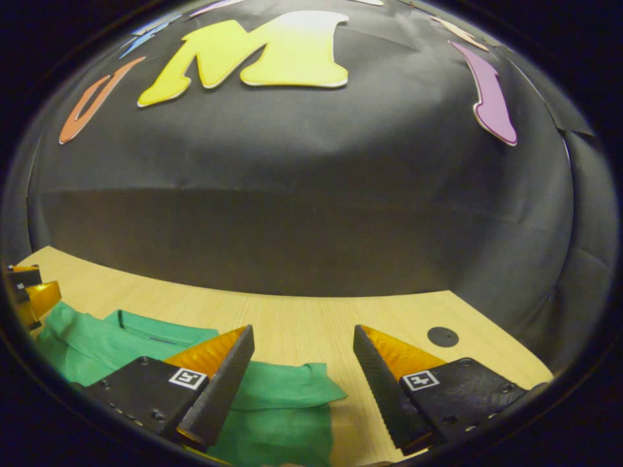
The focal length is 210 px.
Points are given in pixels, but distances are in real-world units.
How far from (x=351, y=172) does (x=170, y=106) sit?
0.281m

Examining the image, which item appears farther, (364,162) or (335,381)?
(364,162)

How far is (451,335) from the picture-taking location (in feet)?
0.746

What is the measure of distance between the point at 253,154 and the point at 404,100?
0.703 ft

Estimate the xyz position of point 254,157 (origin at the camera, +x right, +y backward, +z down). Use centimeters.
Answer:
(-6.4, -21.5, -9.9)

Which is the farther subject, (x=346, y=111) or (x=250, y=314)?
(x=250, y=314)

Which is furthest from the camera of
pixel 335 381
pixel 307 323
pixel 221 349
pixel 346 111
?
pixel 307 323

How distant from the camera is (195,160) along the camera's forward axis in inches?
8.24

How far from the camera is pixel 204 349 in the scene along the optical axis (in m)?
0.092

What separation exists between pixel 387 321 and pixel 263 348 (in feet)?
0.617

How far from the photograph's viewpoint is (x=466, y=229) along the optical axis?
0.290 m

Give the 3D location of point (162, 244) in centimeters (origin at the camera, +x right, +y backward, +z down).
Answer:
(-22.2, -25.0, 1.7)

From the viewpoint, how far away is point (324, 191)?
24.0 centimetres

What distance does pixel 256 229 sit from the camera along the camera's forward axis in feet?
0.840

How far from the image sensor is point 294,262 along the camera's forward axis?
11.30 inches

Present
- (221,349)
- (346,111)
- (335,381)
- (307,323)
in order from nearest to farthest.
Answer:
1. (221,349)
2. (335,381)
3. (346,111)
4. (307,323)

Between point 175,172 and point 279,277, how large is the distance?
0.224m

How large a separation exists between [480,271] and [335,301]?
32.7cm

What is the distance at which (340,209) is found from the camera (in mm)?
253

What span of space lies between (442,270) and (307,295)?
26.0cm

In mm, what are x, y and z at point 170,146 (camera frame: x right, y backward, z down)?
(-182, -200, -130)

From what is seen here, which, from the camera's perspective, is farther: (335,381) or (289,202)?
(289,202)

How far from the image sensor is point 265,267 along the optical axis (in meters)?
0.287
